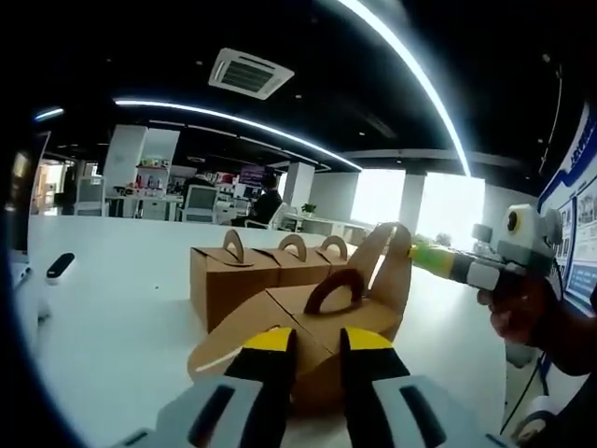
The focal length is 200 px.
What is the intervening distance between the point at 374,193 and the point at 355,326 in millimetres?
5191

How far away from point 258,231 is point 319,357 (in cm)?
96.2

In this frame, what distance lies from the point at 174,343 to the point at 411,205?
4.861m

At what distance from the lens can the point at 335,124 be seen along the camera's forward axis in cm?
317.5

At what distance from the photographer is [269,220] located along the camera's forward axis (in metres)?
2.323

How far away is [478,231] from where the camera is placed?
2.963m

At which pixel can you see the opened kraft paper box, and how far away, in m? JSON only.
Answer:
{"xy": [317, 340], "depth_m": 0.107}

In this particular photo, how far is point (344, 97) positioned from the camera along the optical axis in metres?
2.247

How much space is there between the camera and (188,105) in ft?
7.655

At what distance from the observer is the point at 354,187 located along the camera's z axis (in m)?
5.145

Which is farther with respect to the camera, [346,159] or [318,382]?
[346,159]

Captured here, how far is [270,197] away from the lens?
2.363m

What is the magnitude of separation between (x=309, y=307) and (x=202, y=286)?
13.1cm

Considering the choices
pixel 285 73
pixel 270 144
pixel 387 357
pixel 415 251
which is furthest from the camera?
pixel 270 144

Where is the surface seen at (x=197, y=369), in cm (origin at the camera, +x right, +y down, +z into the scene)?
(-7.3, 8.0, 8.8)

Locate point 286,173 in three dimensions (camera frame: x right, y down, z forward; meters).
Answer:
(-0.828, -2.099, 5.821)

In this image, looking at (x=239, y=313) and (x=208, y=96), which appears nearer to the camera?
(x=239, y=313)

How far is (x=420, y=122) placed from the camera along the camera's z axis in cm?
237.3

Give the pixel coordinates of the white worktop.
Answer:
[121, 308]
